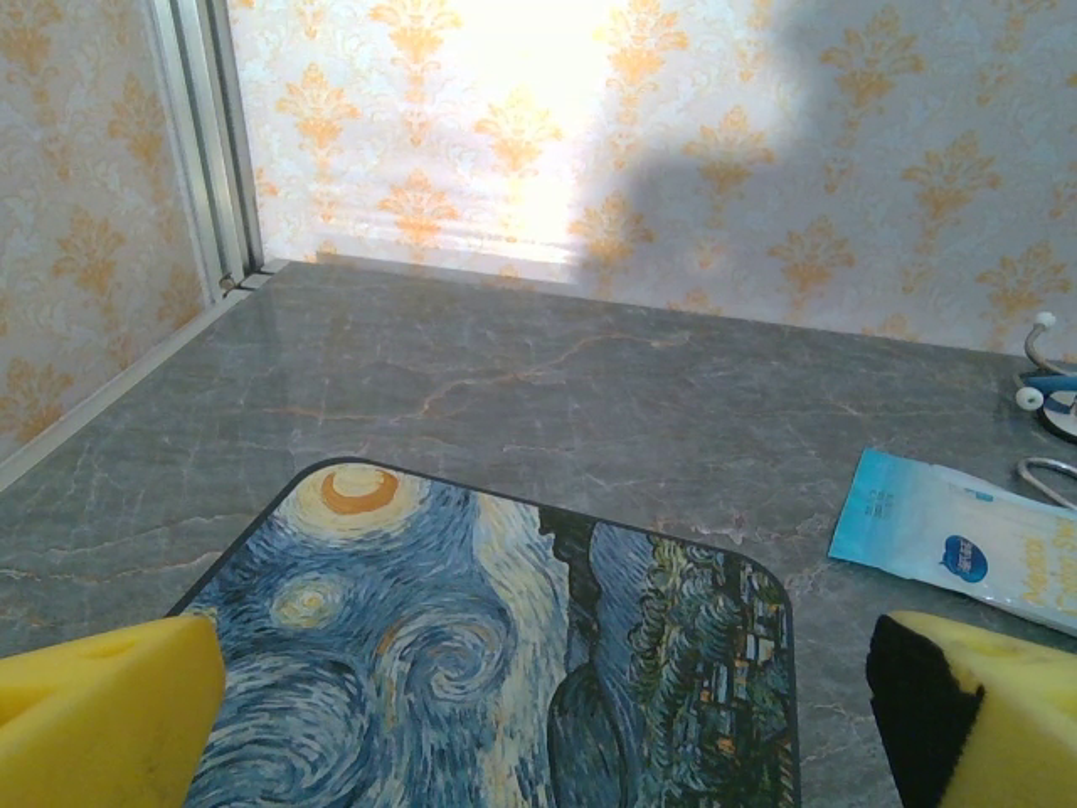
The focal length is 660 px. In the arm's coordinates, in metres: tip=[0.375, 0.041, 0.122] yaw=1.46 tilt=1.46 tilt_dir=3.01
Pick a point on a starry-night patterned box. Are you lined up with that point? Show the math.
Starry-night patterned box: at (505, 655)
Going straight down, the gripper lands at: (518, 785)
Error right in the image ≈ -0.003 m
Error up in the image ≈ 0.025 m
Image right, in the arm's axes = (cos(yaw), sin(yaw)) = (cos(1.46), sin(1.46)) = (0.111, 0.994)
Image up, in the arm's axes = (-sin(yaw), cos(yaw)) = (-0.994, 0.111)
Move = error right * image right + error up * image up = -0.003 * (0.111, 0.994) + 0.025 * (-0.994, 0.111) = (-0.025, 0.000) m
New position = tip + move = (0.375, 0.041) + (-0.025, 0.000) = (0.350, 0.041) m
Length of the move = sqrt((-0.025)^2 + 0.000^2) = 0.025 m
Lined up (within 0.02 m)? 0.025 >= 0.02, so no
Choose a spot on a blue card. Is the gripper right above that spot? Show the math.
Blue card: at (968, 547)
Going straight down, the gripper lands at: (518, 785)
Error right in the image ≈ 0.183 m
Error up in the image ≈ 0.134 m
Image right, in the arm's axes = (cos(yaw), sin(yaw)) = (cos(1.46), sin(1.46)) = (0.111, 0.994)
Image up, in the arm's axes = (-sin(yaw), cos(yaw)) = (-0.994, 0.111)
Move = error right * image right + error up * image up = 0.183 * (0.111, 0.994) + 0.134 * (-0.994, 0.111) = (-0.113, 0.197) m
New position = tip + move = (0.375, 0.041) + (-0.113, 0.197) = (0.262, 0.238) m
Length of the move = sqrt((-0.113)^2 + 0.197^2) = 0.227 m
Lined up (within 0.02 m)? 0.227 >= 0.02, so no
